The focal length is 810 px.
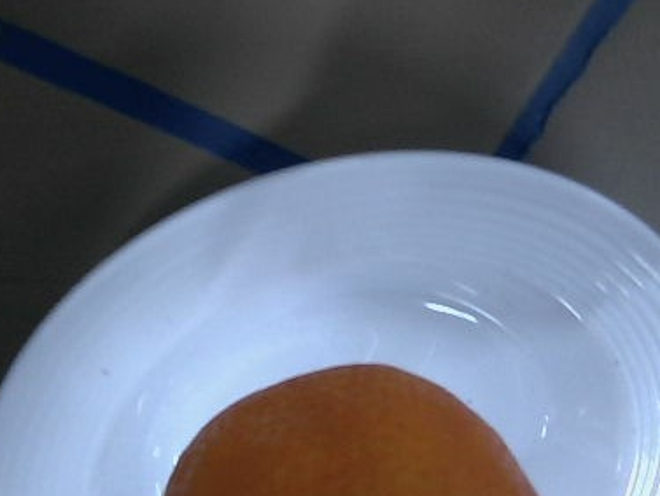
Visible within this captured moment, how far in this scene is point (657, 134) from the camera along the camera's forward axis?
0.802 ft

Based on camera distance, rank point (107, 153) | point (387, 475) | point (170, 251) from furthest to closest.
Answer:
point (107, 153) > point (170, 251) > point (387, 475)

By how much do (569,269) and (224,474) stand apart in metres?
0.121

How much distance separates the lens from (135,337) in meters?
0.206

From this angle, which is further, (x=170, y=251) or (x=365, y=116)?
(x=365, y=116)

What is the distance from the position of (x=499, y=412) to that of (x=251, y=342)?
8.9 cm

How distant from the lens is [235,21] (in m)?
0.209

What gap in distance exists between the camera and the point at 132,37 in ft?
0.673

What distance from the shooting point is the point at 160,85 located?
0.211 meters

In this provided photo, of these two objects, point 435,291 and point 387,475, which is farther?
point 435,291

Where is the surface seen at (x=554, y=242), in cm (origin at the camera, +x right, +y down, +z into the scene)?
(5.9, -0.1, 21.8)

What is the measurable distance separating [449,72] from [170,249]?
0.091 meters

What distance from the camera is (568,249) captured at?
8.64 inches

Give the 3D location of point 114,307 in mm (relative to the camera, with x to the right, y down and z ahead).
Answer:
(-53, 15, 198)

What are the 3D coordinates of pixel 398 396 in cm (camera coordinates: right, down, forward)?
(1.3, 2.8, 15.4)

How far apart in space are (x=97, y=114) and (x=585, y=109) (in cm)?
13.6

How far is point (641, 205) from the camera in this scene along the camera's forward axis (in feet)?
0.831

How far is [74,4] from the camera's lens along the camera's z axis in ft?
0.654

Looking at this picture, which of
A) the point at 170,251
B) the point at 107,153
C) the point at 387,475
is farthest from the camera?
the point at 107,153

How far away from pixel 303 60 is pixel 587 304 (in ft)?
0.338

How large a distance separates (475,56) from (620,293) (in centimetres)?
7.6

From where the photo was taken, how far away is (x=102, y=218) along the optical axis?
22.2 cm
